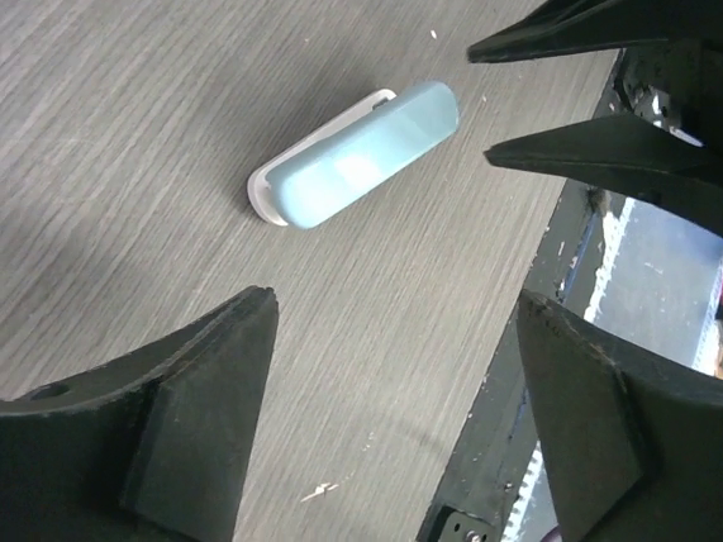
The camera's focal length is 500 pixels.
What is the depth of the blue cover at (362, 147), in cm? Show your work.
Actual span ≈ 2.9 cm
Opposite edges: (349, 125), (382, 181)
Apparent span = sqrt((382 - 349)^2 + (181 - 125)^2) = 65 px
Distance = focal length * actual span / apparent span = 500 * 2.9 / 65 = 22.3 cm
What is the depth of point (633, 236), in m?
0.539
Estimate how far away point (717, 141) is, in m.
0.188
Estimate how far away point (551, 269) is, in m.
0.428
